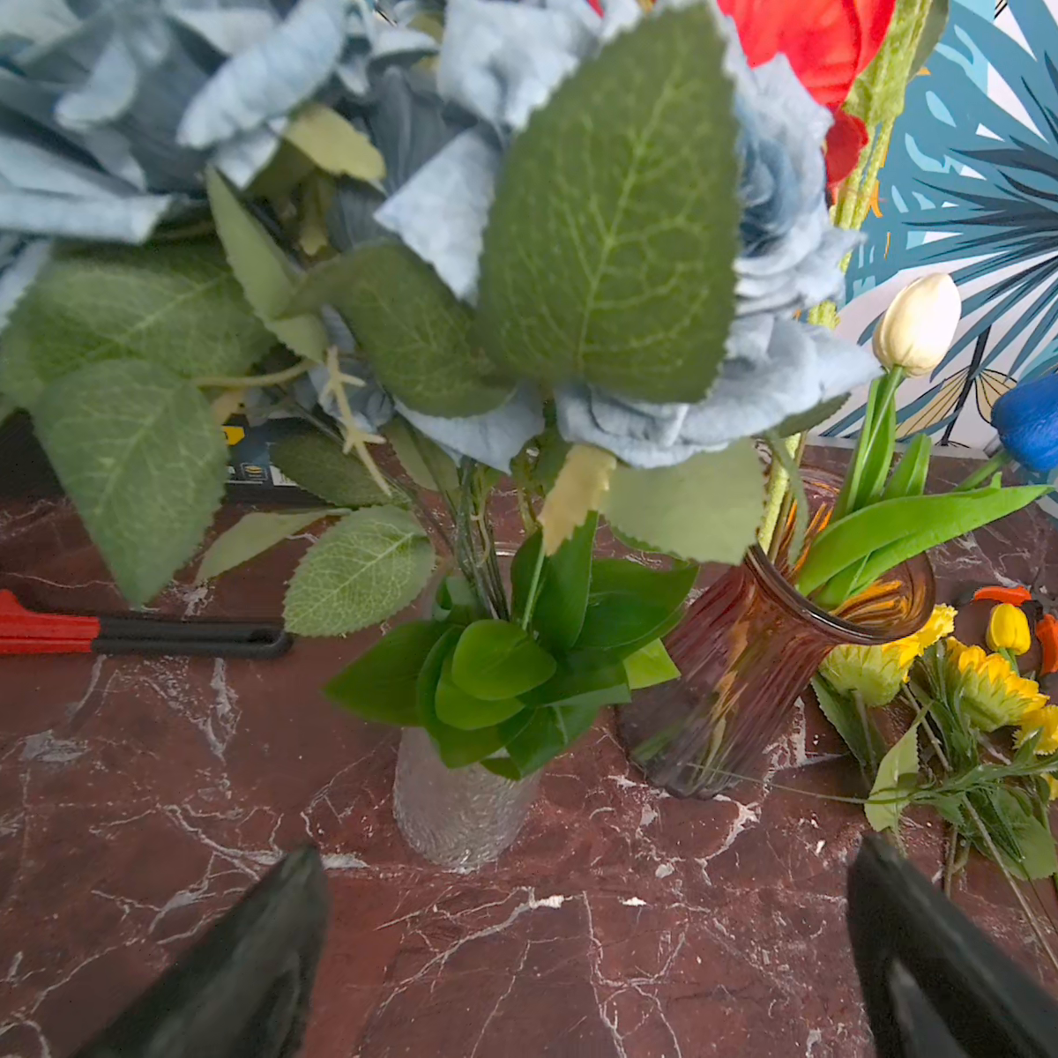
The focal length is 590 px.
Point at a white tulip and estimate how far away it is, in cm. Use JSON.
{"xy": [920, 321], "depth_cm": 27.8}
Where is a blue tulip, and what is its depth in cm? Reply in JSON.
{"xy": [1056, 413], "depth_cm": 23.4}
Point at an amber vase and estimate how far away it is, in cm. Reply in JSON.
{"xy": [750, 644], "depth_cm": 30.6}
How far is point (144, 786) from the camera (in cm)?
33.6
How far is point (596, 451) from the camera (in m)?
0.111
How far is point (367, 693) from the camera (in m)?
0.184
